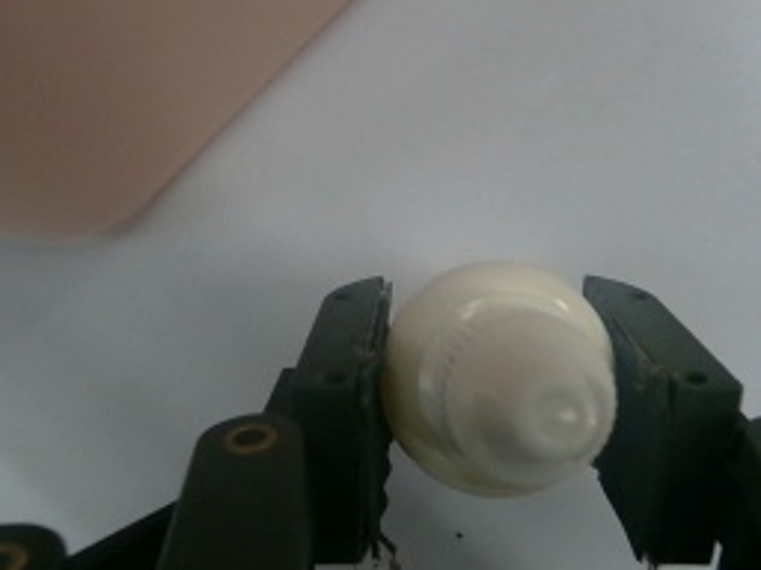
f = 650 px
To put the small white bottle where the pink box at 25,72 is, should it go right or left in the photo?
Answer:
left
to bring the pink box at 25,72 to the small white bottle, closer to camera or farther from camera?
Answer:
closer
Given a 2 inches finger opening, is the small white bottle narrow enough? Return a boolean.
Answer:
true
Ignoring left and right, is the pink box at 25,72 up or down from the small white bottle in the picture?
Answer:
up
